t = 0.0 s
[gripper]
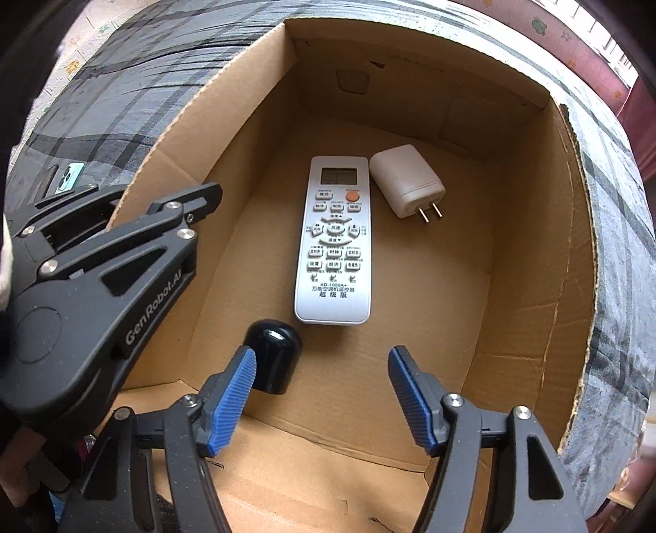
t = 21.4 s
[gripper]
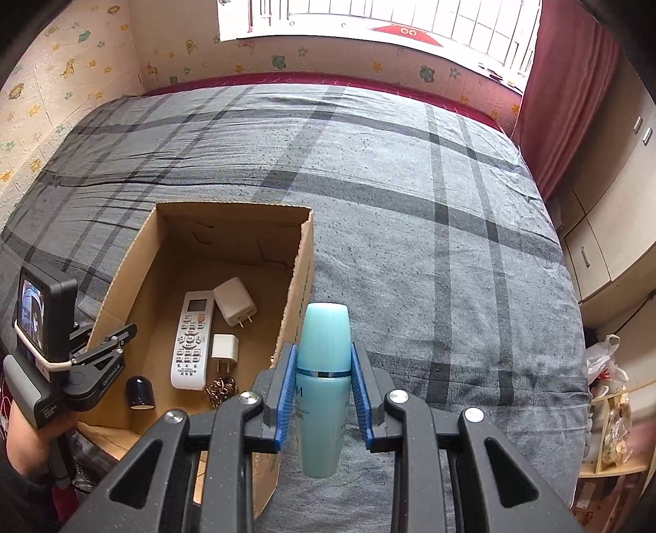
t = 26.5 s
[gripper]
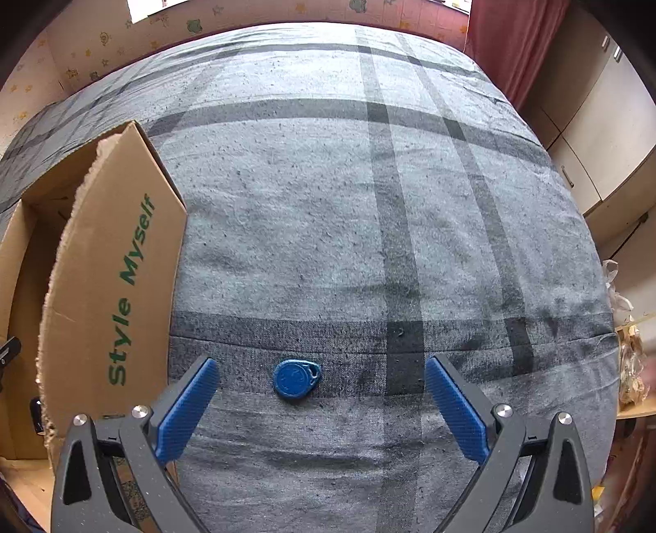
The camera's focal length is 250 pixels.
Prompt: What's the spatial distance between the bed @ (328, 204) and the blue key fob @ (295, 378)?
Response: 144mm.

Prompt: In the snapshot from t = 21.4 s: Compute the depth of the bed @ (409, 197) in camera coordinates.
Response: 430mm.

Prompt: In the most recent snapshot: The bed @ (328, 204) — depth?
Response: 214mm.

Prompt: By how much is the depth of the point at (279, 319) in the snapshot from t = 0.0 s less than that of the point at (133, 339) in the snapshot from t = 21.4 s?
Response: 76mm.

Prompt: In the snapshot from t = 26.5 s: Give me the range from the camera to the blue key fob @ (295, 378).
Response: 160mm.

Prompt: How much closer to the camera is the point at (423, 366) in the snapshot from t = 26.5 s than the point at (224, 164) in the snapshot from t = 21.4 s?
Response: 306mm.

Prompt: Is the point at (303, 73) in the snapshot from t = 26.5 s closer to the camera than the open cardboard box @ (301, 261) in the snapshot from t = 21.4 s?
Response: No.

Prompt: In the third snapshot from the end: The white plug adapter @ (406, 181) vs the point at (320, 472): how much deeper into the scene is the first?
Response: 41mm.

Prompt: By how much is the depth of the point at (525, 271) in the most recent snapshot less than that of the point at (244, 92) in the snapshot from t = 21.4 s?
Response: 452mm.

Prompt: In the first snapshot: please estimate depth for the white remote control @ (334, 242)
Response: 161mm.

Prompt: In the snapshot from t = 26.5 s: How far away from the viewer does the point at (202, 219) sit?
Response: 204mm.

